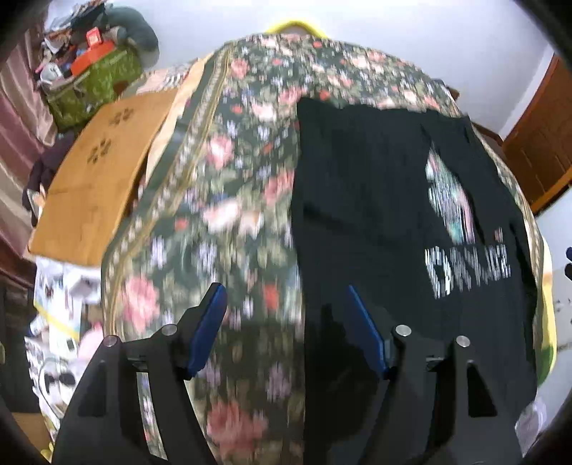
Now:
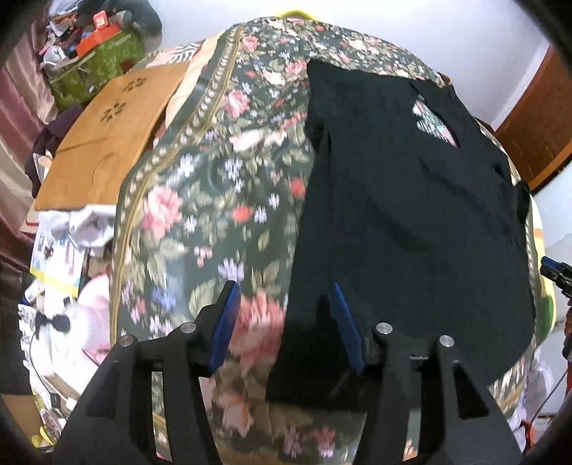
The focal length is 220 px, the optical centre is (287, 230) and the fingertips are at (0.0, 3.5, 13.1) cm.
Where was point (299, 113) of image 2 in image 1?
[286, 173]
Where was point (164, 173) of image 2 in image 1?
[138, 260]
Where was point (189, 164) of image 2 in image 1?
[161, 252]
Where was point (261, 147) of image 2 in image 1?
[235, 234]
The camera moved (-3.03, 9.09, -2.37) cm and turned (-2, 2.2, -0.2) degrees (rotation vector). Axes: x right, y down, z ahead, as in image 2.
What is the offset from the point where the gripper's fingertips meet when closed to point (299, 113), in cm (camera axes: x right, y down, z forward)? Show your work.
Match in image 1: (286, 173)
Lens distortion: too large to triangulate
Depth ≈ 29.6 cm
Right of the camera ≈ 1.9 cm
Down from the camera ≈ -17.4 cm
Offset = (right, down, depth) - fingertips = (1.9, -17.4, 29.6) - (0.0, 3.5, 13.1) = (1.9, -20.9, 16.5) cm
Would the fingertips close on that exact spot? no
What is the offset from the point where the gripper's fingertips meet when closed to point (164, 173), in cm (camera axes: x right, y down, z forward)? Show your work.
Match in image 1: (138, 260)
Lens distortion: too large to triangulate
Depth ≈ 21.8 cm
Right of the camera ≈ -14.0 cm
Down from the camera ≈ -6.5 cm
Offset = (right, down, depth) - fingertips = (-14.0, -6.5, 21.8) - (0.0, 3.5, 13.1) = (-14.0, -10.0, 8.7) cm
Would the fingertips close on that exact spot? no
